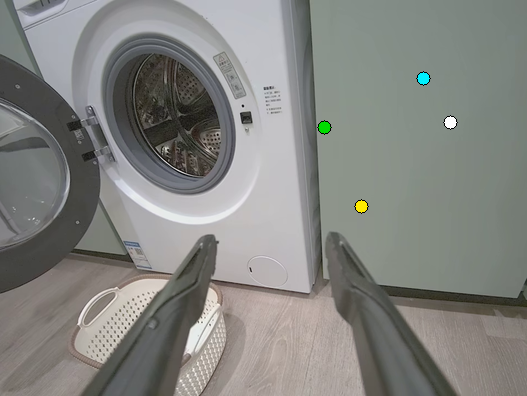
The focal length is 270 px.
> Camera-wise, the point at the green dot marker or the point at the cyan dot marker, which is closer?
the point at the cyan dot marker
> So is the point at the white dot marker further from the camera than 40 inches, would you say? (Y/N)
N
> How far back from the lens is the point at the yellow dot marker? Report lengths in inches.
roughly 21.1 inches
